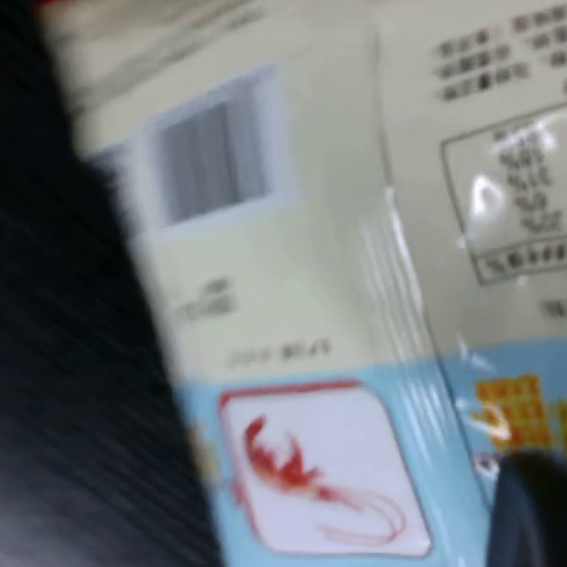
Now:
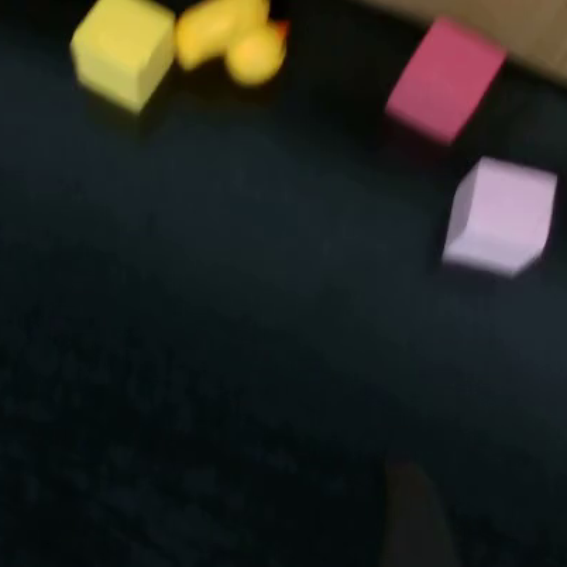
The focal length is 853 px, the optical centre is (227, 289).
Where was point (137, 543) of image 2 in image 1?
out of view
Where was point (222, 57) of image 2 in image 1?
out of view
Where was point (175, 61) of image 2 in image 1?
out of view
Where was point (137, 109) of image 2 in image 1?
out of view
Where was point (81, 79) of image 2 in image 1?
out of view
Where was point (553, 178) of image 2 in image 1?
out of view
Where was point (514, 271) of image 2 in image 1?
out of view
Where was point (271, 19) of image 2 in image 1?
out of view
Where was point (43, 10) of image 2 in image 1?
out of view
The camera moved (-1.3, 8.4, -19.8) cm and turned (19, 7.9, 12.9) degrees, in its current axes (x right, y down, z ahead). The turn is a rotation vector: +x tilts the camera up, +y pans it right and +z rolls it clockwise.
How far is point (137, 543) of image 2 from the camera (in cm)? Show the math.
Same point in image 1: out of view, so can't triangulate
Depth ≈ 37.5 cm
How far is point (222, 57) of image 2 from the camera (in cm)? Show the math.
Same point in image 1: out of view, so can't triangulate
Depth ≈ 46.0 cm
